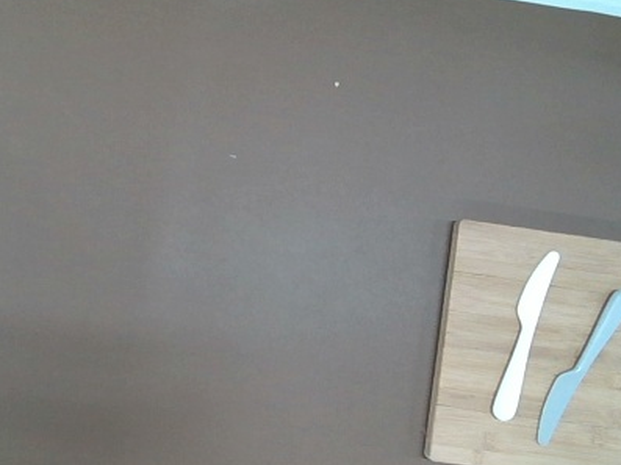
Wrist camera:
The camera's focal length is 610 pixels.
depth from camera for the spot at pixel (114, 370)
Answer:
around 22.2 in
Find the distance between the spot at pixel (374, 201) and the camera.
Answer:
around 24.4 in
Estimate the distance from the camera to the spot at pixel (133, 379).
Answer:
around 22.2 in
